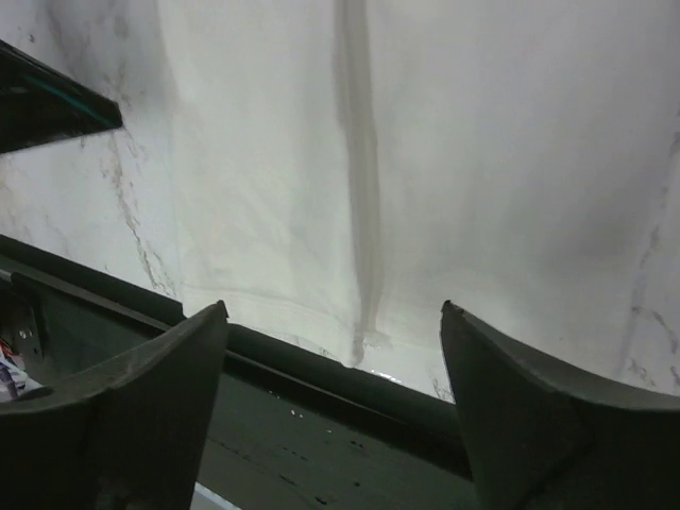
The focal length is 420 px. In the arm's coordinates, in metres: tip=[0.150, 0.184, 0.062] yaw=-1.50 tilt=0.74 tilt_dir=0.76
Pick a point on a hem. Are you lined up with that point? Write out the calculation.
Hem: pixel (278, 306)
Where the gripper would land if lowered vertically: (393, 268)
Error right in the image: about -0.068 m
Error up in the image: about -0.034 m
Image right, in the arm's axes = (cos(yaw), sin(yaw)) = (cos(-1.50), sin(-1.50)) = (0.071, -0.997)
Image up, in the arm's axes = (-sin(yaw), cos(yaw)) = (0.997, 0.071)
Move = error right * image right + error up * image up = -0.068 * (0.071, -0.997) + (-0.034) * (0.997, 0.071) = (-0.039, 0.065) m
Goal = tip + move = (0.150, 0.184) + (-0.039, 0.065) = (0.111, 0.249) m
Length of the move = sqrt((-0.039)^2 + 0.065^2) = 0.076 m
Lined up (within 0.02 m)? 0.076 >= 0.02, so no
